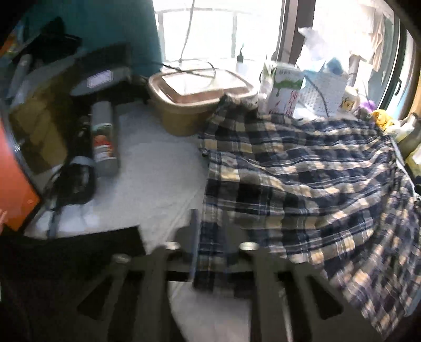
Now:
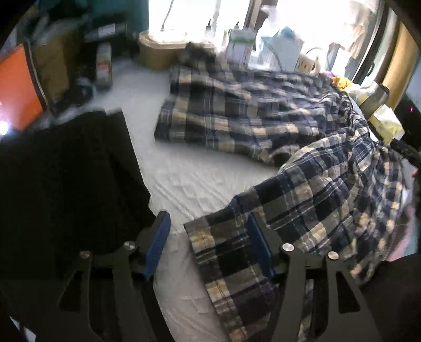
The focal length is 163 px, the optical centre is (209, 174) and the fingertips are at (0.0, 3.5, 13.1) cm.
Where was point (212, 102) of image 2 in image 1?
[269, 216]
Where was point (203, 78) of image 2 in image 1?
[256, 172]
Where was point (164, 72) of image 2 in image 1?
[188, 138]
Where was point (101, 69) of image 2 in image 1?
[99, 150]
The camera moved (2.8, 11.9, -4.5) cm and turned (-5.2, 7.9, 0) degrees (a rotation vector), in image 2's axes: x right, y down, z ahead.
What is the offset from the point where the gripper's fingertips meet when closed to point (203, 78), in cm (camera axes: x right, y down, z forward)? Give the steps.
In image 1: (256, 172)
Lens distortion: too large to triangulate
Estimated depth ≈ 19.0 cm
Right of the camera ≈ -0.7 cm
Down from the camera ≈ -12.7 cm
From the fingertips = (right, down, depth) - fingertips = (-0.7, -12.7, 19.0) - (0.0, 3.5, 13.1) = (-0.7, -16.2, 5.9) cm
Between the fingers? no
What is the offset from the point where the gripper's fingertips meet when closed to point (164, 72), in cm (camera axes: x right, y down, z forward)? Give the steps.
In image 1: (188, 138)
Lens distortion: too large to triangulate
Estimated depth ≈ 25.0 cm
Right of the camera ≈ -8.3 cm
Down from the camera ≈ -18.8 cm
From the fingertips = (right, down, depth) - fingertips = (-8.3, -18.8, 25.0) - (0.0, 3.5, 13.1) = (-8.3, -22.3, 11.9) cm
Between the fingers? no
